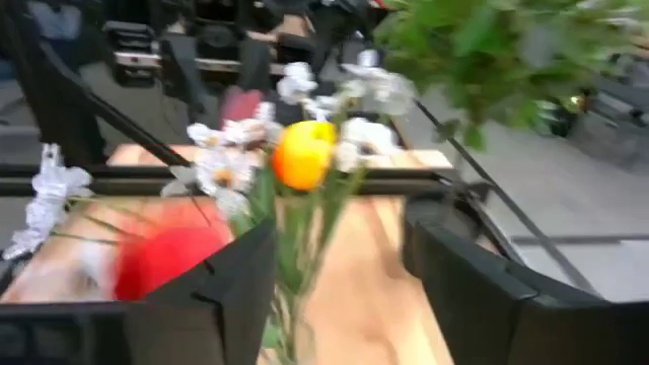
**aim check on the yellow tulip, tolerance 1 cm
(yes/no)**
No

